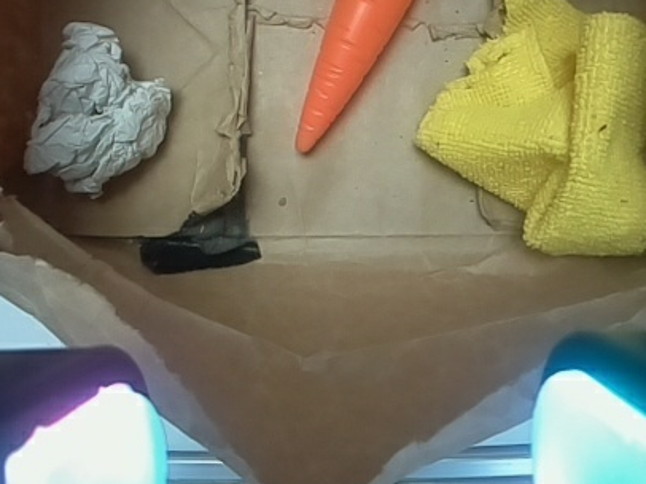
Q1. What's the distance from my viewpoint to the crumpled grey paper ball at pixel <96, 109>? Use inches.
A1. The camera is 7.7 inches from the crumpled grey paper ball at pixel <96, 109>.

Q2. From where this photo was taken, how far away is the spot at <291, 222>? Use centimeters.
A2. Around 21.5 centimeters.

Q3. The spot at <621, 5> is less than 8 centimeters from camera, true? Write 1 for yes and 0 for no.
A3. 0

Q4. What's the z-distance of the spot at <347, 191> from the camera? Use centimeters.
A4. About 21.4 centimeters.

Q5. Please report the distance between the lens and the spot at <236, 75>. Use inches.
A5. The depth is 8.0 inches.

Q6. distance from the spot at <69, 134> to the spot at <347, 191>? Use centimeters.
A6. Looks like 10.9 centimeters.

